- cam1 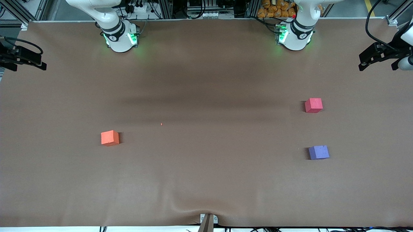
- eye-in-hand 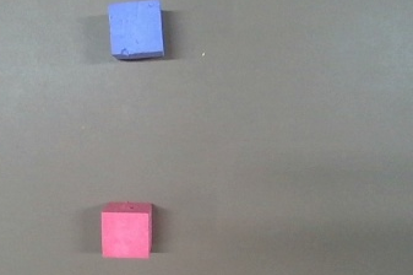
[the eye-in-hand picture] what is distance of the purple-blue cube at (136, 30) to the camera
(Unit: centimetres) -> 55.0
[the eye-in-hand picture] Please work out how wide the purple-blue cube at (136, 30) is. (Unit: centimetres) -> 6.3
